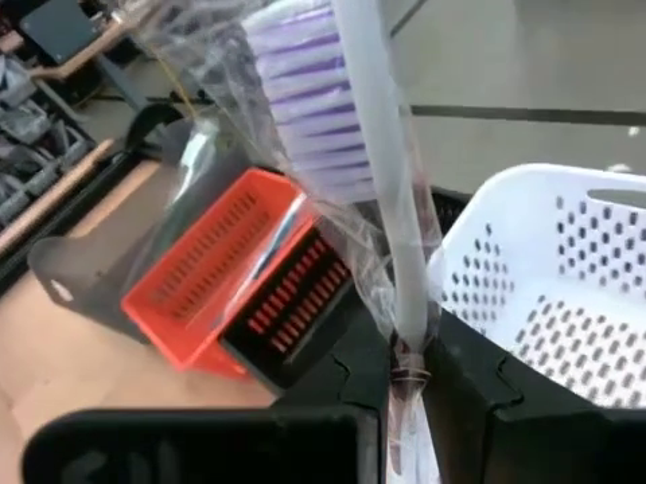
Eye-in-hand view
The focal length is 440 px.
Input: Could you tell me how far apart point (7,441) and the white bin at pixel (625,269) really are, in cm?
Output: 48.5
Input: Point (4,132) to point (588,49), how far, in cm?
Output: 239.7
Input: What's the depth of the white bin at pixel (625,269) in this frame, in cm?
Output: 20.3
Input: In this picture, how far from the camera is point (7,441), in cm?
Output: 39.1
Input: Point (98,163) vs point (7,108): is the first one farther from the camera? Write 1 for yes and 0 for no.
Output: 0
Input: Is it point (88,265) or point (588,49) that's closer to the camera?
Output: point (88,265)
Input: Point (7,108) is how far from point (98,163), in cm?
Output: 152.3
